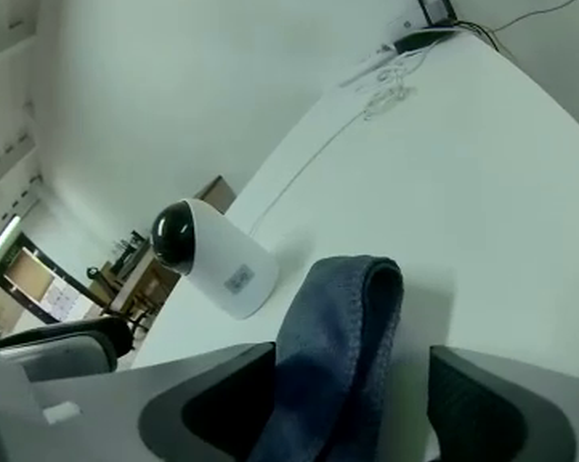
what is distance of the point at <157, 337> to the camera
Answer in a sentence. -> The picture puts the point at <157, 337> at a depth of 36.1 centimetres.
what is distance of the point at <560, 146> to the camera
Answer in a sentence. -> The picture puts the point at <560, 146> at a depth of 8.6 centimetres.
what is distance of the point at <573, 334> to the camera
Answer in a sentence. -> The picture puts the point at <573, 334> at a depth of 4.4 centimetres.
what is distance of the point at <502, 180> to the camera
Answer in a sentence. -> The picture puts the point at <502, 180> at a depth of 10.9 centimetres.
